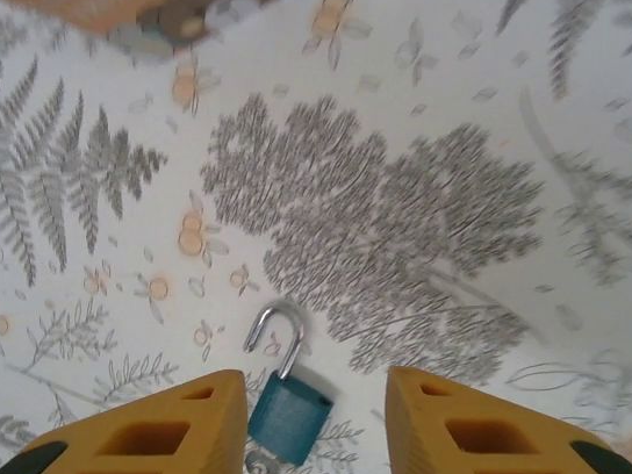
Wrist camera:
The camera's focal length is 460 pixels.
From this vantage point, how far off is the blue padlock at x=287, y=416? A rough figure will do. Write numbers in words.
Sixteen centimetres.
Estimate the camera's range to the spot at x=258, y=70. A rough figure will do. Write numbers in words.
Seventeen centimetres.
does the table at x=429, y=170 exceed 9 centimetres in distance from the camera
Yes.
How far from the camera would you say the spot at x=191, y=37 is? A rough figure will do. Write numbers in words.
Eighteen centimetres.
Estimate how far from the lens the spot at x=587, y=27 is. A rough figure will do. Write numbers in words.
Fourteen centimetres.
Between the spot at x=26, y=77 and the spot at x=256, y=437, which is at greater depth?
The spot at x=26, y=77.
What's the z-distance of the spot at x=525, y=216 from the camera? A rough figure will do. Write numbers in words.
Fourteen centimetres.
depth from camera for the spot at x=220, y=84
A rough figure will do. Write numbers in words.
Seventeen centimetres.
